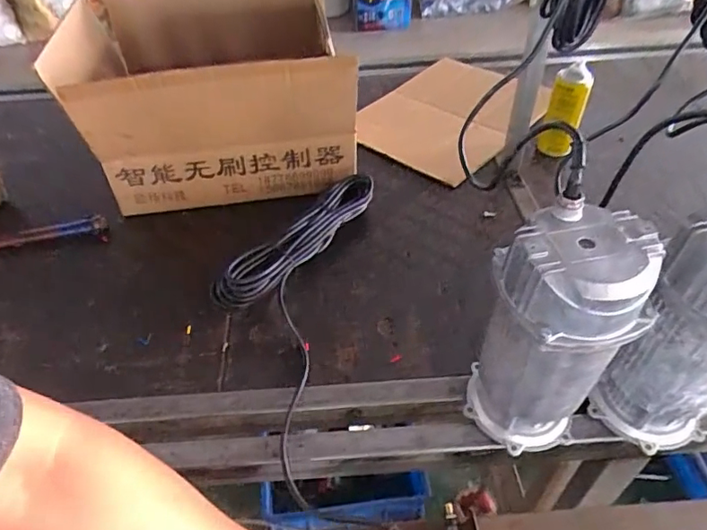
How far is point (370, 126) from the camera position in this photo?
117.0 cm

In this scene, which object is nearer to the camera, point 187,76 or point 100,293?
point 187,76

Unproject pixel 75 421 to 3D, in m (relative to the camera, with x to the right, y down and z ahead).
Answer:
(-0.198, 0.112, 0.362)

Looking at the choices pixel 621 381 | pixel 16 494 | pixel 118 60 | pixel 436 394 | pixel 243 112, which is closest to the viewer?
pixel 16 494

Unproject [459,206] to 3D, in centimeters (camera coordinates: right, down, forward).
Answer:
(19.1, -10.7, 95.7)

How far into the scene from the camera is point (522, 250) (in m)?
0.463

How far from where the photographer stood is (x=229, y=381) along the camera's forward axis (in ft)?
2.320

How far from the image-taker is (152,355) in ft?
2.484

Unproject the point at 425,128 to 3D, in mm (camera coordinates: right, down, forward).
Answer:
(158, -304, 1164)

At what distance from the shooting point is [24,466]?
0.332 m

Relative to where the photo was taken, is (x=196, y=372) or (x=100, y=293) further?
(x=100, y=293)

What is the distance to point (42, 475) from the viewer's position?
335 mm

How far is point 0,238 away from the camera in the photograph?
0.918 metres

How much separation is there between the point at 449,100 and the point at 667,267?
971 mm

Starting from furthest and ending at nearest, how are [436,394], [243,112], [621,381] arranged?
[243,112], [436,394], [621,381]

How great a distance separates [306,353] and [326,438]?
0.130 meters

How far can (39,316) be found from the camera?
2.731ft

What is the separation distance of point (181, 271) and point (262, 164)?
0.786ft

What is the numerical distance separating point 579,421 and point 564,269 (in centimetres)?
31.9

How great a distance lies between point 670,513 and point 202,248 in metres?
0.799

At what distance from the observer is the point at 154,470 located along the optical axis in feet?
1.254

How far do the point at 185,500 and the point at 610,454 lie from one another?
0.552 meters

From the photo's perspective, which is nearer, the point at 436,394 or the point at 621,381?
the point at 621,381
